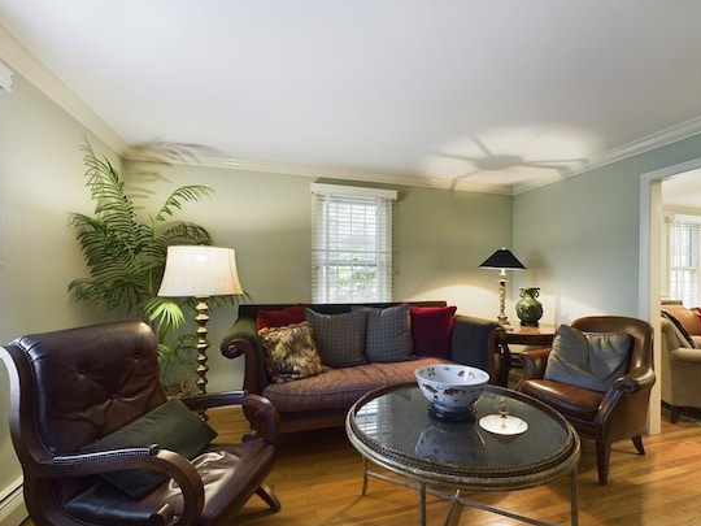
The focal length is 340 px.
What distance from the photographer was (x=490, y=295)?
12.9ft

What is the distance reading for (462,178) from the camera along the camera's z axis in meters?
3.67

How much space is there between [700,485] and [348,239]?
10.1 ft

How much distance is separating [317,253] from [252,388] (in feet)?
5.12

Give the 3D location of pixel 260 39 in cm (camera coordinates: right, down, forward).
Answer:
(-40, -102, 160)

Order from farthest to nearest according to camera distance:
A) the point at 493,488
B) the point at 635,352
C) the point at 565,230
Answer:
the point at 565,230, the point at 635,352, the point at 493,488

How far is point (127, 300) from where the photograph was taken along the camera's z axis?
2.93 metres

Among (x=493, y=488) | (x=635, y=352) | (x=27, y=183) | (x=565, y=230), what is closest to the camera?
(x=493, y=488)

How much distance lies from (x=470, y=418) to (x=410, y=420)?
0.27m

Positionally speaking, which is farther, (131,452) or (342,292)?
(342,292)

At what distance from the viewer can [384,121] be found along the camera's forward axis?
2399mm

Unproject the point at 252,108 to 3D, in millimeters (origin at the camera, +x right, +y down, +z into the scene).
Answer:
(-626, -1006, 2284)

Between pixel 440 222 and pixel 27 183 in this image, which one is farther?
pixel 440 222

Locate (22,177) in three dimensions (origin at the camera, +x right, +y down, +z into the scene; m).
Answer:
(-1.62, -0.43, 1.83)

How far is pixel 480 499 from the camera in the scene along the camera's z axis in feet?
5.83

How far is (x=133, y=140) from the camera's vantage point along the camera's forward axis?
2.89 metres

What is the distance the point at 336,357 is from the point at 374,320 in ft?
1.50

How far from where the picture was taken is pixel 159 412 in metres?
1.63

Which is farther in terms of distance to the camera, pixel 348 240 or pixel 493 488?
pixel 348 240

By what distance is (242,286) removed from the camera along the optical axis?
3300 millimetres

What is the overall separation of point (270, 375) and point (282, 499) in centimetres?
75

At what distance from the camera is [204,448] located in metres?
1.65

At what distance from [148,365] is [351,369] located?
4.40 feet
